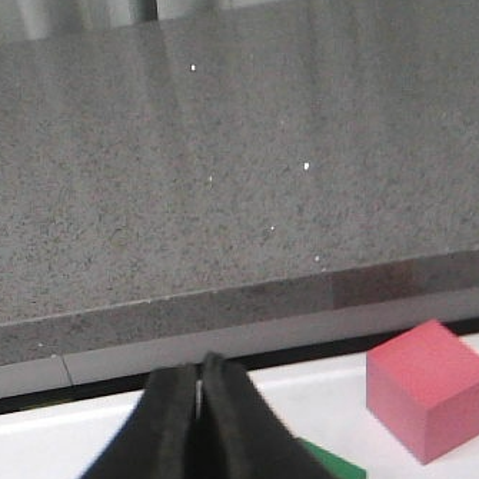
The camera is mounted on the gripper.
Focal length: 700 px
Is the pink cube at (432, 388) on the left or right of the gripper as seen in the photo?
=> right
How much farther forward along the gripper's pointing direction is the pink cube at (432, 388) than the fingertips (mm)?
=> 293
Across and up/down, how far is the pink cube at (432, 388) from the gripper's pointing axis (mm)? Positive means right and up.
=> (155, -167)
